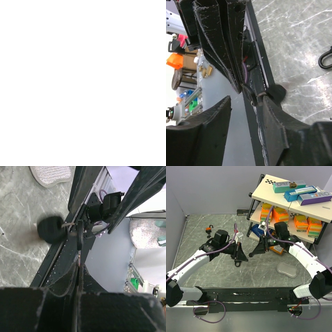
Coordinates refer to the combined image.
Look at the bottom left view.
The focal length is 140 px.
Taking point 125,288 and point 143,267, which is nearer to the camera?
point 125,288

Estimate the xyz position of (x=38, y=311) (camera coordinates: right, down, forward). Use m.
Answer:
(-0.010, 0.015, 0.032)

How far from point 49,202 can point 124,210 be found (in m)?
0.34

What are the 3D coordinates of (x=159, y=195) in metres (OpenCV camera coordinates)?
(0.214, -0.150, 0.373)

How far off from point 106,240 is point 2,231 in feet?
1.45

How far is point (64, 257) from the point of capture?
1.421ft

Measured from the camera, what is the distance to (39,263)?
0.37m

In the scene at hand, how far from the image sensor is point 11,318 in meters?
0.03

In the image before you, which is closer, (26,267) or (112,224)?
(112,224)

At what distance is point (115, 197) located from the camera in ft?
1.39

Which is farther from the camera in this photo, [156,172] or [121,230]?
[121,230]

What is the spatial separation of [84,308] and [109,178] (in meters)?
0.74

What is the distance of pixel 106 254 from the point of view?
0.64 m

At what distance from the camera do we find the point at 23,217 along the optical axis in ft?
1.11

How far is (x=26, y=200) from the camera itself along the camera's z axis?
0.34m

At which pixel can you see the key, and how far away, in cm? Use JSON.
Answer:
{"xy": [79, 237], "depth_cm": 12.2}

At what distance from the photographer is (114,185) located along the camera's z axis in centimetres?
71.0

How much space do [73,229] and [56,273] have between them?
16.0 centimetres
